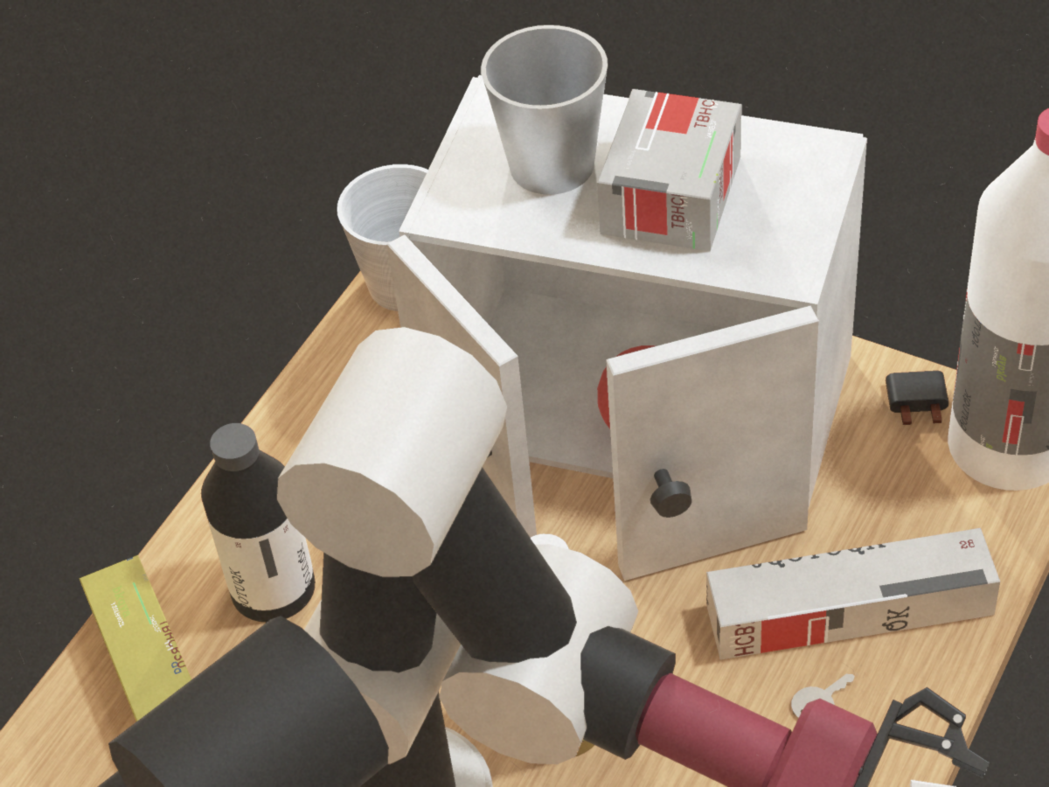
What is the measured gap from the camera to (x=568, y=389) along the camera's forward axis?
1583mm

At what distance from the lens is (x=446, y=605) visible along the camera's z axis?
1103mm

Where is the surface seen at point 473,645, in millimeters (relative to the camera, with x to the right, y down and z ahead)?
(-28, 136, 1135)

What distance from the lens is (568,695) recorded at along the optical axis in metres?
1.145

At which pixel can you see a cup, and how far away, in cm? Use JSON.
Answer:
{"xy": [541, 78], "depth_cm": 141.4}

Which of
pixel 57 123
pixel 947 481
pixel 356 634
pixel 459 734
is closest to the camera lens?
pixel 356 634

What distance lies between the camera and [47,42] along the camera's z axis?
10.881 feet

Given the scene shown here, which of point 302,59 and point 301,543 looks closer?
point 301,543

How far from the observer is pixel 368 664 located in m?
1.160

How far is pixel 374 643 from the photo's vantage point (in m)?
1.140

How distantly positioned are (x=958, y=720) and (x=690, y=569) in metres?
0.372

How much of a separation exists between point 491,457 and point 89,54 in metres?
2.065

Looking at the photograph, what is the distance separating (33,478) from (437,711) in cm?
159.7

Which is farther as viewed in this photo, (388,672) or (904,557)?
(904,557)

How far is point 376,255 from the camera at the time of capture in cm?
159.7

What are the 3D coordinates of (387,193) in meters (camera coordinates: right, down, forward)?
(-0.107, -0.157, 1.651)

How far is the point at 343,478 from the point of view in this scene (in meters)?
1.001

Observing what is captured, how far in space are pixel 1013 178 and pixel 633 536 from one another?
34.7 cm
